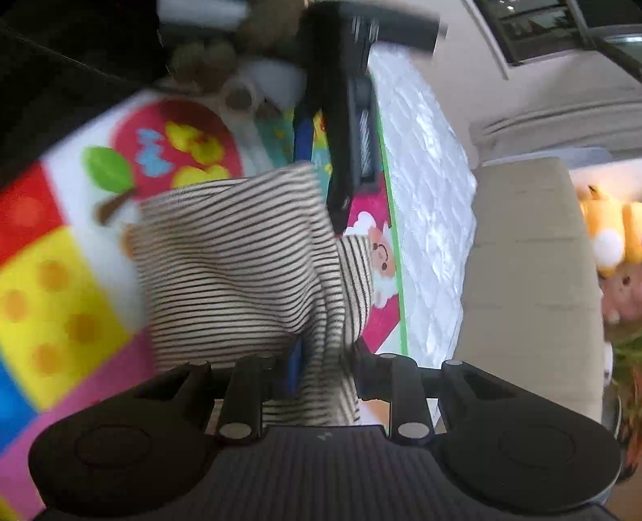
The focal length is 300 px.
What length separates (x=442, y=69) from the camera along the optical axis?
1238 mm

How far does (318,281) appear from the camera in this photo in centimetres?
13.5

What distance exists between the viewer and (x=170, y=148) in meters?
0.211

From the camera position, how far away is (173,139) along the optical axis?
0.701 feet

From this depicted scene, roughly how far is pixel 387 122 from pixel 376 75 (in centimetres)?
10.9

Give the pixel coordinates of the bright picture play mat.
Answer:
(50, 288)

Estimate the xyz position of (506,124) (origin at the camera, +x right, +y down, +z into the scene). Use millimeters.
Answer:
(949, -711, 1246)

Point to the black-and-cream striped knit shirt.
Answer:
(240, 272)

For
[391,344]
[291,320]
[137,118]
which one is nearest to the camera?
[291,320]

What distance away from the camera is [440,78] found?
1285 mm

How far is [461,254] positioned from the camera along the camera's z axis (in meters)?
0.629

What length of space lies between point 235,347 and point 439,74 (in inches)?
64.58

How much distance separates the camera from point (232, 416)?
0.199ft

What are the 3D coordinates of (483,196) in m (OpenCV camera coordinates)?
(0.452, -0.184, 0.755)

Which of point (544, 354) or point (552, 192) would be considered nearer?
point (544, 354)

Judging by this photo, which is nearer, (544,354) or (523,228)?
(544,354)

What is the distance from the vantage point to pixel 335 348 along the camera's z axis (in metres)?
0.127

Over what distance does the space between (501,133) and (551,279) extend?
45.56 inches

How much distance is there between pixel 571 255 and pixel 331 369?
65.1 centimetres
